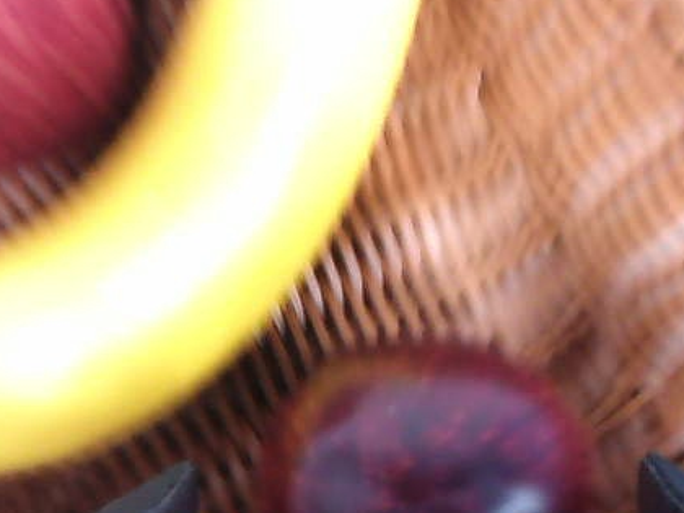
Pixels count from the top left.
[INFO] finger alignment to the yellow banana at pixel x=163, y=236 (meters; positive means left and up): [+0.048, +0.034]
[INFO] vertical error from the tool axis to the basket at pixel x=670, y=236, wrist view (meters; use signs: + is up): +0.029
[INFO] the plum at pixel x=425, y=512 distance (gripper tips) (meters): 0.005
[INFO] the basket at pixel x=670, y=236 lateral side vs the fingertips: right
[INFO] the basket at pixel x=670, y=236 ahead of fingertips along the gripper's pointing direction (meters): 0.046
